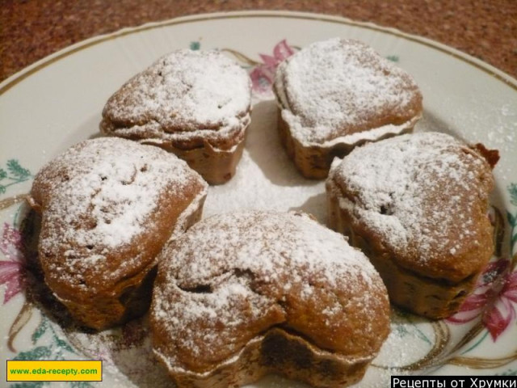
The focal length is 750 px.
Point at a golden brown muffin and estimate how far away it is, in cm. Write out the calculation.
Pixel: (110, 223)
Opposite edges: (74, 317), (142, 145)
Size in the image = √((142 − 74)² + (317 − 145)²) = 185 px
Physical size ≈ 6.3 cm
Depth = focal length × physical size / size in the image = 750 × 6.3 / 185 = 25.5 cm
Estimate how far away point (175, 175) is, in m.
0.27
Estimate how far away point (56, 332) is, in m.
0.26
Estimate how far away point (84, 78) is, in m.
0.34
